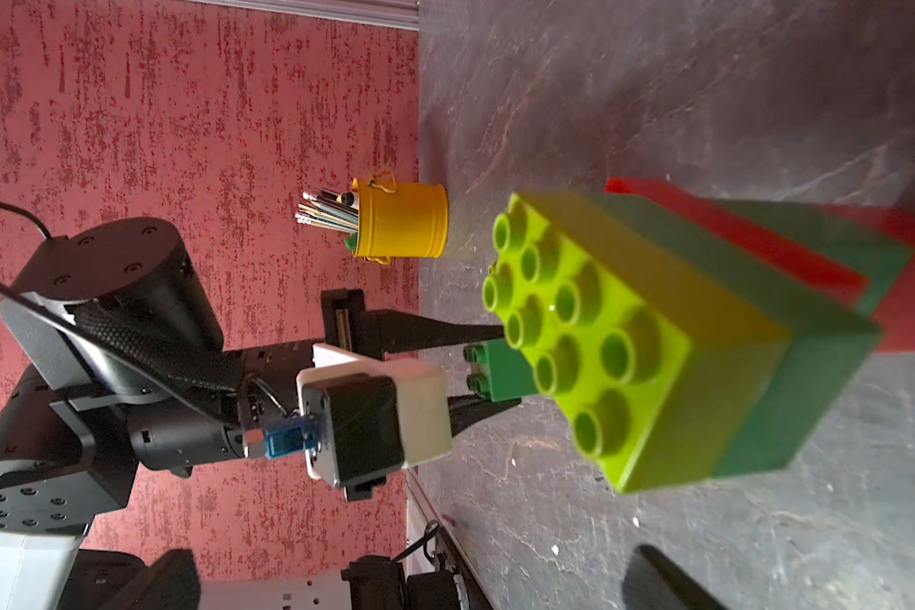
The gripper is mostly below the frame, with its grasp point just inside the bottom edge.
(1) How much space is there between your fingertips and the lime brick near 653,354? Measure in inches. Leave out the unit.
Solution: 2.6
